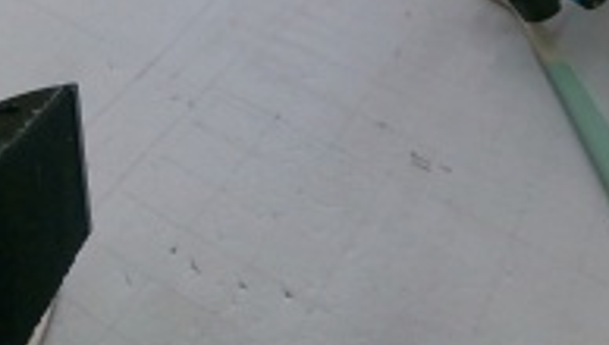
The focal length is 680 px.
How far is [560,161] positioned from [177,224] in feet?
0.480

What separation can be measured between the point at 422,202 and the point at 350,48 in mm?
80

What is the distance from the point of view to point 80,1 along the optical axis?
0.936ft

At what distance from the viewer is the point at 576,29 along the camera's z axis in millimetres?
316

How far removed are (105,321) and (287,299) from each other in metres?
0.055

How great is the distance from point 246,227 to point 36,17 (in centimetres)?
13.4

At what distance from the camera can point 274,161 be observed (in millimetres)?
248

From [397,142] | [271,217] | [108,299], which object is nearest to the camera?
[108,299]

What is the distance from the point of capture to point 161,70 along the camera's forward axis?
0.268 metres

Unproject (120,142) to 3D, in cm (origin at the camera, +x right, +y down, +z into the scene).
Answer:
(-6.6, -1.1, 24.4)

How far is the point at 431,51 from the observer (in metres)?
0.293

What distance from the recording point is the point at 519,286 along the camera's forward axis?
0.229m

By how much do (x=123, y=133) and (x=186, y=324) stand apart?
77 millimetres

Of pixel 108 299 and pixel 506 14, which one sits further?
pixel 506 14

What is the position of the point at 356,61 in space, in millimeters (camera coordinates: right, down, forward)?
(22, -47, 284)

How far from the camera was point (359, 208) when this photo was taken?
9.43 inches

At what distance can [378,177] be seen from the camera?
0.816 feet

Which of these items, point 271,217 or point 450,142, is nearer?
point 271,217

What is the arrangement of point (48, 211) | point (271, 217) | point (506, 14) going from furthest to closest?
1. point (506, 14)
2. point (271, 217)
3. point (48, 211)

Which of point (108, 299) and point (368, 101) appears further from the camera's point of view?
point (368, 101)

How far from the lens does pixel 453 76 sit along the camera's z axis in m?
0.285

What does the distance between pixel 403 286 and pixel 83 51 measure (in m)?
0.154

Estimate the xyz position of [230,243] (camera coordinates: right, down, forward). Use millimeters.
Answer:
(-24, 22, 226)
